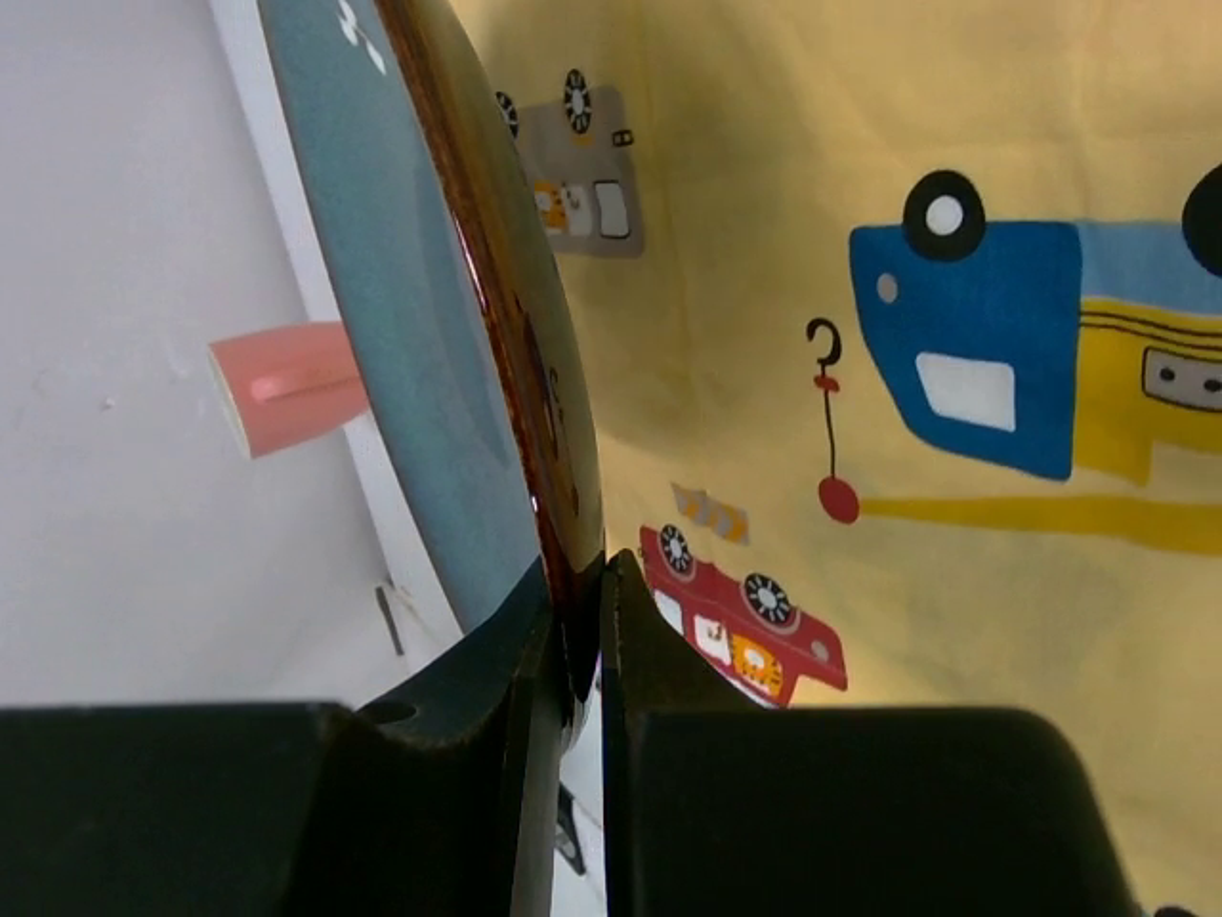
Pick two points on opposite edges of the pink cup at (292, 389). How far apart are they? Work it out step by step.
True size ≈ 7.7 cm
Endpoints: (271, 329), (310, 439)
Size in pixels = √((310 - 271)² + (439 - 329)²) = 117 px
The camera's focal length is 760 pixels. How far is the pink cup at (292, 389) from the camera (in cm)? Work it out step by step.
Distance from the camera = focal length · true size / size in pixels = 760 · 7.7 / 117 = 50.0 cm
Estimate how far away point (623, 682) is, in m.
0.082
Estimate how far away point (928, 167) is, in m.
0.147
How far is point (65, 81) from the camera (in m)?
0.566
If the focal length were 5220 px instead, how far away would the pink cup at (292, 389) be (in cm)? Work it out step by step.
Distance from the camera = focal length · true size / size in pixels = 5220 · 7.7 / 117 = 343.5 cm
